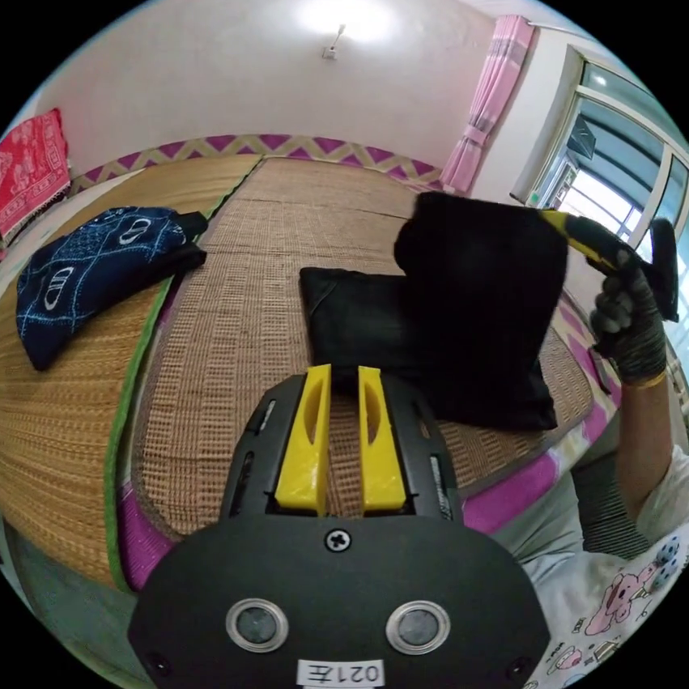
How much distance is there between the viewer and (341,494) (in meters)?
0.204

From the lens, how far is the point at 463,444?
272 mm

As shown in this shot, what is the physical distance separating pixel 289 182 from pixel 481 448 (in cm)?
118.9

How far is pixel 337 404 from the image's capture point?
263 mm

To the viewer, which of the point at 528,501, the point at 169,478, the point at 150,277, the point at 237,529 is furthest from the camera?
the point at 150,277

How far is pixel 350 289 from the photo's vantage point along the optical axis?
1.303 feet

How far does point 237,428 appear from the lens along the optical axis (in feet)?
0.729

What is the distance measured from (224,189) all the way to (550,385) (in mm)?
1221

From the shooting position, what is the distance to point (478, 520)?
0.207 meters

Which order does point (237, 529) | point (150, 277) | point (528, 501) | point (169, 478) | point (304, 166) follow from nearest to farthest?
point (237, 529), point (169, 478), point (528, 501), point (150, 277), point (304, 166)

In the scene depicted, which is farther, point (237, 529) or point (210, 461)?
point (210, 461)

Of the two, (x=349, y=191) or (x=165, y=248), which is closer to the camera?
(x=165, y=248)

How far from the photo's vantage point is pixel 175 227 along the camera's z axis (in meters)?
0.325

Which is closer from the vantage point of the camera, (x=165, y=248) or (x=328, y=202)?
(x=165, y=248)

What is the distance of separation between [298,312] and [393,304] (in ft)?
0.544

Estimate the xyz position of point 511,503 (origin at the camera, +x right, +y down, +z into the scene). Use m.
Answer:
(0.246, 0.226, 0.223)

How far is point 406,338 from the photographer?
34.3cm

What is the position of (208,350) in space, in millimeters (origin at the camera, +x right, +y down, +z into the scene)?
(-184, 6, 277)

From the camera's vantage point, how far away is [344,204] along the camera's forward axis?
0.770 metres

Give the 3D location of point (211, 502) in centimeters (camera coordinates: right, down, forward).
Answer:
(-13.3, 15.2, 16.7)

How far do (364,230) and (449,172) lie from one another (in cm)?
177.6

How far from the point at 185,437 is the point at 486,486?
38.8 centimetres

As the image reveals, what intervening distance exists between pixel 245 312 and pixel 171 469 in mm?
242
